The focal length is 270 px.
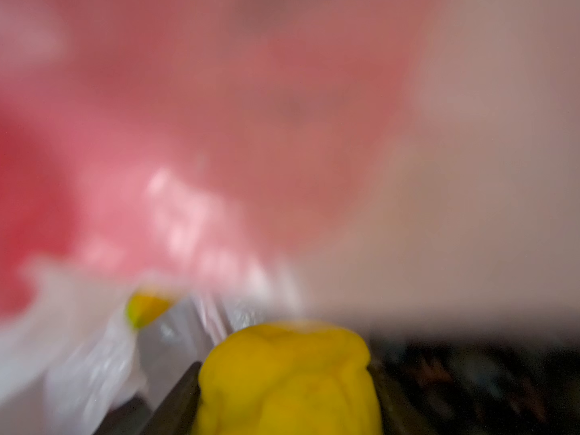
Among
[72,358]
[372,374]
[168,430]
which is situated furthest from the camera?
[72,358]

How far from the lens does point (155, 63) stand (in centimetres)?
14.9

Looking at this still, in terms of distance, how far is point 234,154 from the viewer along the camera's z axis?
142mm

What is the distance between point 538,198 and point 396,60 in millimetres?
87

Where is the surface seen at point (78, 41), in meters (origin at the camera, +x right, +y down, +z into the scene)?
(-0.122, -0.095, 0.157)

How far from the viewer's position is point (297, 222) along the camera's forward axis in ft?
0.449

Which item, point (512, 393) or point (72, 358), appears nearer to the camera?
point (512, 393)

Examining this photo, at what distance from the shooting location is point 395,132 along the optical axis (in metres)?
0.130

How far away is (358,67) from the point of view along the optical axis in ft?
0.436

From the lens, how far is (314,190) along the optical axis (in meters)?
0.136

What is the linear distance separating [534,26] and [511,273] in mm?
103

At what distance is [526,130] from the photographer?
0.121m

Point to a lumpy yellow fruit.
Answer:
(287, 398)

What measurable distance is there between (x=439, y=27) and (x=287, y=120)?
80 mm

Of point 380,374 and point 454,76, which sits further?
point 454,76

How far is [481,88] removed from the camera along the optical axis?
12.4 cm

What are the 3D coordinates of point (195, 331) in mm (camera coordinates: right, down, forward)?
(-51, 58, 144)

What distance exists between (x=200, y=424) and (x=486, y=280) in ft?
0.419
